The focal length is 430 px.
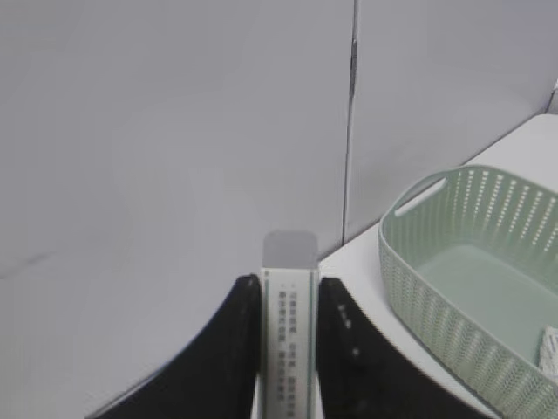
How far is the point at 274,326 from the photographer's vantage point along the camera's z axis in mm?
106

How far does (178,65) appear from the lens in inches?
9.22

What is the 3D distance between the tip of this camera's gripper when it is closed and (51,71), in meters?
0.158

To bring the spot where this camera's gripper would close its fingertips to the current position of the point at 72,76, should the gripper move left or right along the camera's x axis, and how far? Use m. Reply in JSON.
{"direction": "left", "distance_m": 0.099}

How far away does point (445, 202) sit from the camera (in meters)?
0.415

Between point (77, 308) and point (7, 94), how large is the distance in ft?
0.467

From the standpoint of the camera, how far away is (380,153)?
41.8 cm

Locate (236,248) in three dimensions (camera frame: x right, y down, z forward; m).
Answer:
(-0.034, 0.044, 0.347)

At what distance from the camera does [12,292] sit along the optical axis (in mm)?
237

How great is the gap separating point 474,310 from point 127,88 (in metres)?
0.341

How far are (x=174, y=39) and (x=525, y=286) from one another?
1.223 ft

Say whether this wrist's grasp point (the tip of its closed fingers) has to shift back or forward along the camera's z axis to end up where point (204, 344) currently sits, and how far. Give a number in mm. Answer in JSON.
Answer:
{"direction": "back", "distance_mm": 37}

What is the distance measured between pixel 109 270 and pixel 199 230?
0.065 meters

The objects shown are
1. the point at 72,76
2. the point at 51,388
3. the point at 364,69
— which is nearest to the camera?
the point at 72,76

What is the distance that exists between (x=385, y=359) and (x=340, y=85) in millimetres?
277

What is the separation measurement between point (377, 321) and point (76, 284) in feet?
0.816

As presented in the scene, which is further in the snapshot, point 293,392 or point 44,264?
point 44,264

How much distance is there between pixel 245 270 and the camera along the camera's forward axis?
1.213 ft

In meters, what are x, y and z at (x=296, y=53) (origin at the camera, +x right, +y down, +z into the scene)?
(0.011, -0.092, 0.285)

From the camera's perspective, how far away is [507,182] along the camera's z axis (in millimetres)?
392

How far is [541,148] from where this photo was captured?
56.3 centimetres

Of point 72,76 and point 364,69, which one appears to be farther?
point 364,69

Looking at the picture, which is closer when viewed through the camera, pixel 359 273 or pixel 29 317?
pixel 29 317

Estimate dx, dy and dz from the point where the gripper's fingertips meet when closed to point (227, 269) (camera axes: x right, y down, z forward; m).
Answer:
(-0.046, 0.027, 0.233)

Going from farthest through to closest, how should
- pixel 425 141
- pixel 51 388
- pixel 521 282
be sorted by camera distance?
pixel 425 141, pixel 521 282, pixel 51 388

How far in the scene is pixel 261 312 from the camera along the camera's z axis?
10.6 cm

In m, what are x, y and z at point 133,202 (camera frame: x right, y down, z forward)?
(-0.088, 0.005, 0.259)
